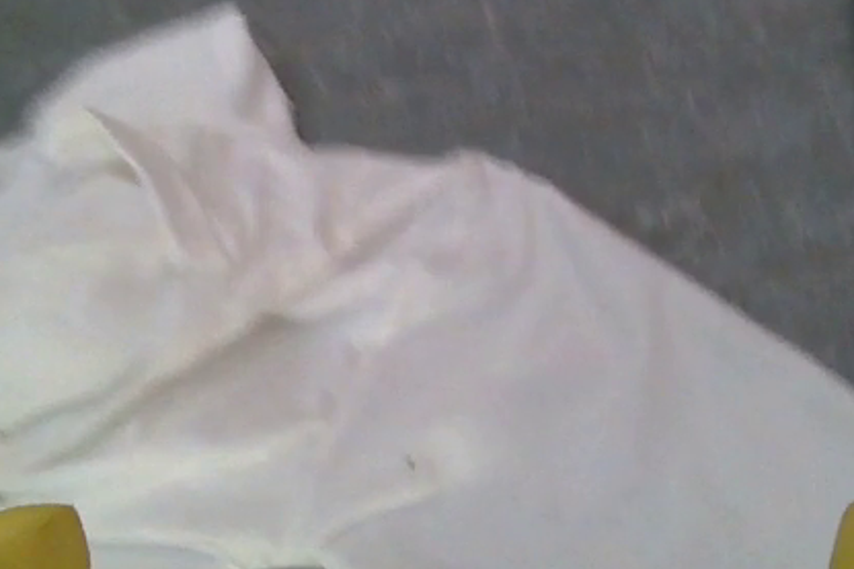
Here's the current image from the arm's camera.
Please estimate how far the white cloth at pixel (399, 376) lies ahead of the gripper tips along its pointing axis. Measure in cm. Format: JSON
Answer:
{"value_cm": 17.4}
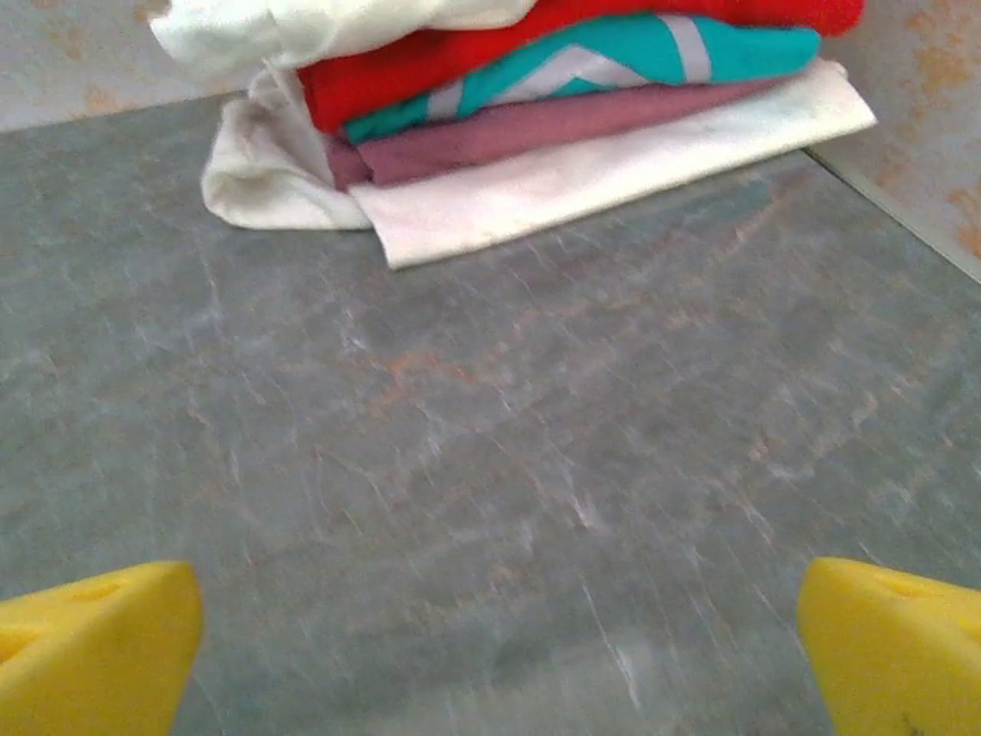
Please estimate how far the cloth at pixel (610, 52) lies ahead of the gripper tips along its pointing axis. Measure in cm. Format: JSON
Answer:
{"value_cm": 21.6}
